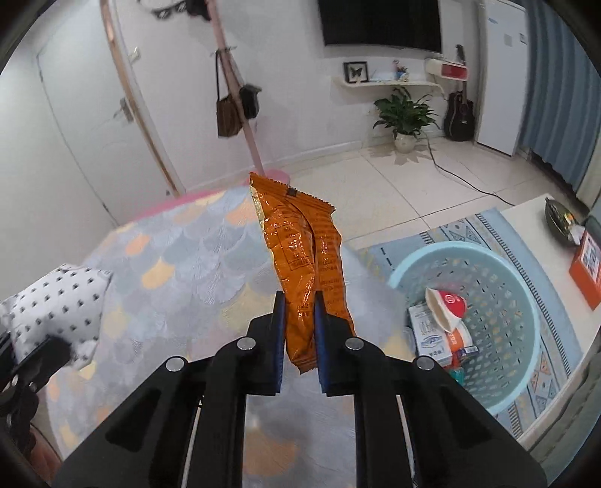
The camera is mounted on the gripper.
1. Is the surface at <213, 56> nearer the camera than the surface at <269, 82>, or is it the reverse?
the surface at <213, 56>
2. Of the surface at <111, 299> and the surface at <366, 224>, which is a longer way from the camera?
the surface at <366, 224>
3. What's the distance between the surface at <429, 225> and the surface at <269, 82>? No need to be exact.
about 1365 mm
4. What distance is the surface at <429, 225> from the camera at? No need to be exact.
about 1175 mm
